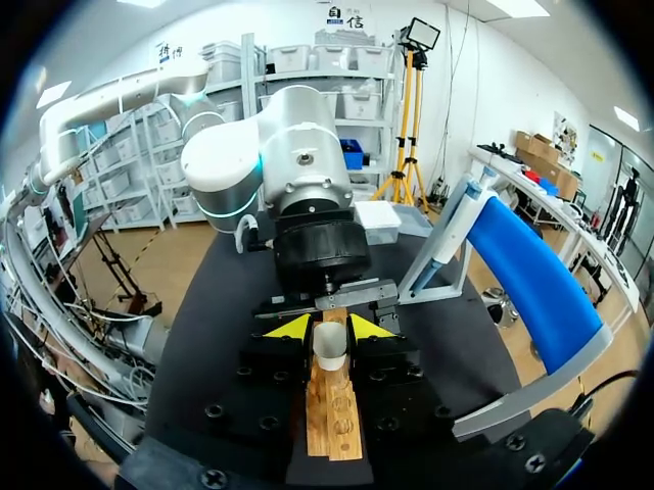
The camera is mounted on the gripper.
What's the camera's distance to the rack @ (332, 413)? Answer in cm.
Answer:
About 18.6 centimeters
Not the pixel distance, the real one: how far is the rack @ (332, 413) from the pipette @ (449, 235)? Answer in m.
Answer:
About 0.263 meters
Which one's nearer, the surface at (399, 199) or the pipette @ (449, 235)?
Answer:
The pipette @ (449, 235)
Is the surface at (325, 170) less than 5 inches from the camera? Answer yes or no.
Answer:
No
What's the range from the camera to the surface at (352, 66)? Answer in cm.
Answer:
About 134.9 centimeters
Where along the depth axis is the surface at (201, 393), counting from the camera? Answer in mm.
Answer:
About 244 millimeters
